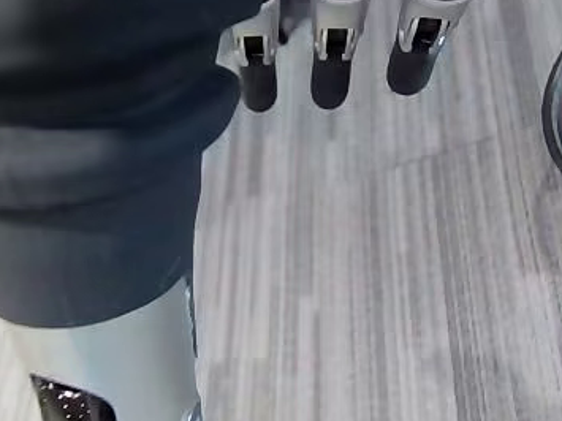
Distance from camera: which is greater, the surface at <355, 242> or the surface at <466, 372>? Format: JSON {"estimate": "surface at <355, 242>"}
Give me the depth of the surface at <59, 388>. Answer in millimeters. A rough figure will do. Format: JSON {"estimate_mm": 70}
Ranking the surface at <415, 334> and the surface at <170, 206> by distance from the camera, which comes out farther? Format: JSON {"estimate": "surface at <415, 334>"}
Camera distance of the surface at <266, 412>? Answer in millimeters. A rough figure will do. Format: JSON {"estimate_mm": 764}
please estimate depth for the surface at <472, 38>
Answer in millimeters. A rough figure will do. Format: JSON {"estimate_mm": 800}
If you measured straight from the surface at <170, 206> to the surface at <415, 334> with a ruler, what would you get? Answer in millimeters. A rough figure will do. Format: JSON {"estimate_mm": 677}
